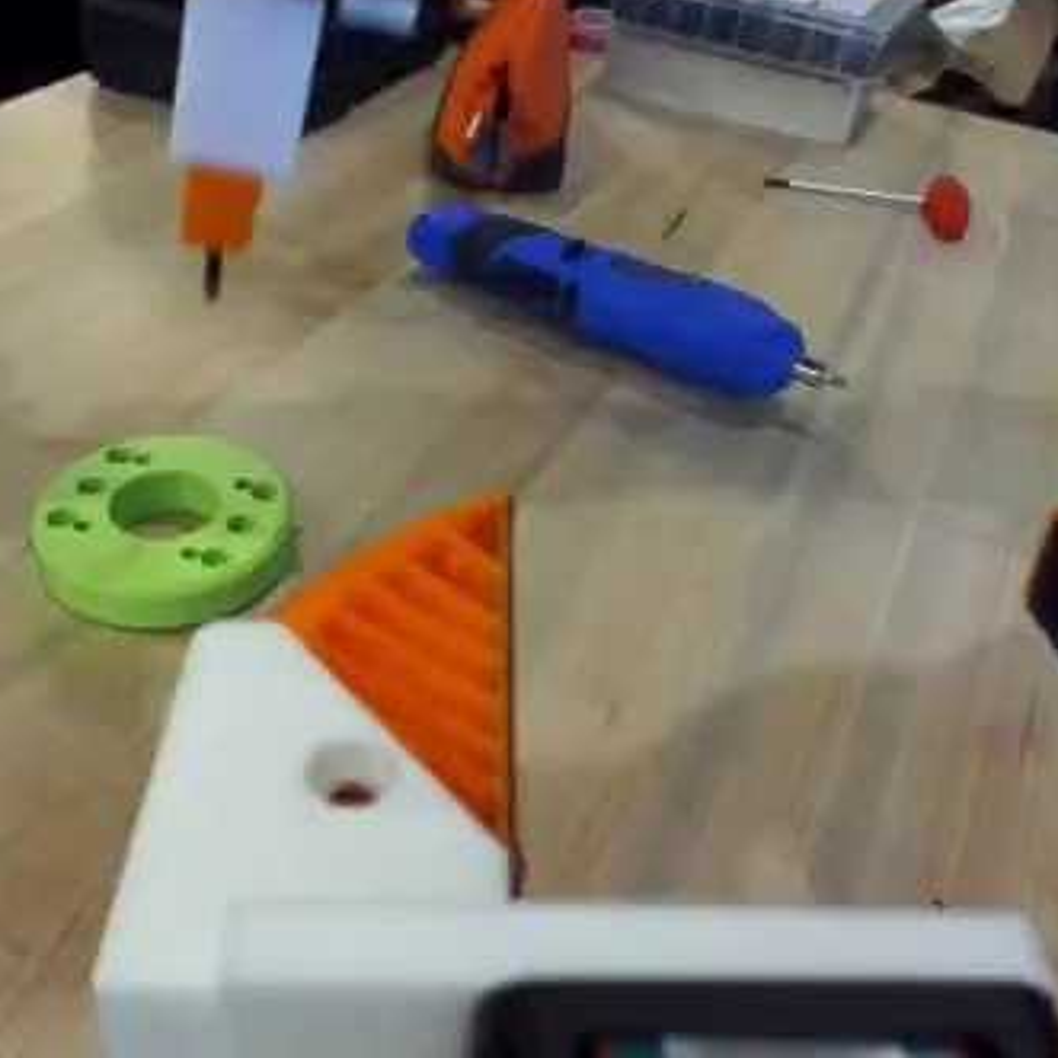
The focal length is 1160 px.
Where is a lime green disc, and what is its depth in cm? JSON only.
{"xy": [164, 519], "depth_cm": 43.1}
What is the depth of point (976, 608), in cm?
43.5
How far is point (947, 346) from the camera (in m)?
0.598
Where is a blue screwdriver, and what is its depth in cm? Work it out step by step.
Pixel: (631, 305)
Edges: (412, 234), (842, 378)
Size in pixels = sqrt((842 - 412)^2 + (378 - 234)^2) = 453 px
Real size ≈ 22.2 cm
Depth = focal length * real size / size in pixels = 1160 * 22.2 / 453 = 56.8 cm
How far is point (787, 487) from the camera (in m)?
0.486
